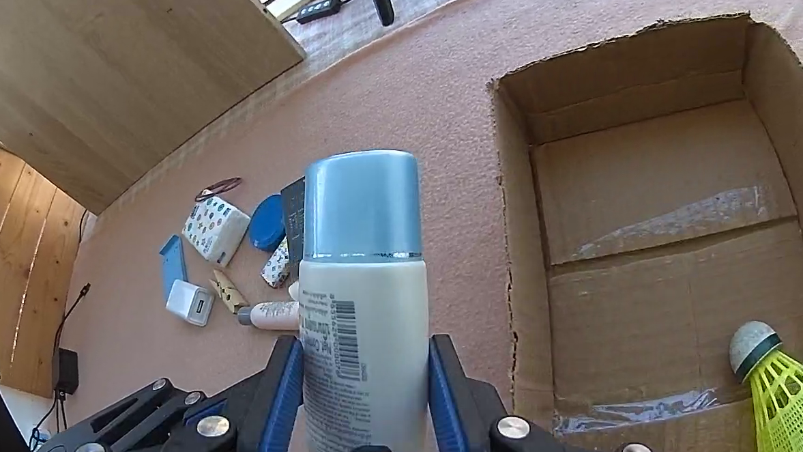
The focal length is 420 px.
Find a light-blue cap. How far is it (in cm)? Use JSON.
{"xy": [363, 208], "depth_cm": 10.8}
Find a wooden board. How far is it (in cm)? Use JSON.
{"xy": [101, 24], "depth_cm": 39.9}
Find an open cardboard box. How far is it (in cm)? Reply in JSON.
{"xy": [517, 243], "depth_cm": 17.7}
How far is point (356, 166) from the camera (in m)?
0.108
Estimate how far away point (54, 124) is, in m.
0.526
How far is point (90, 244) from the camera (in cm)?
68.8
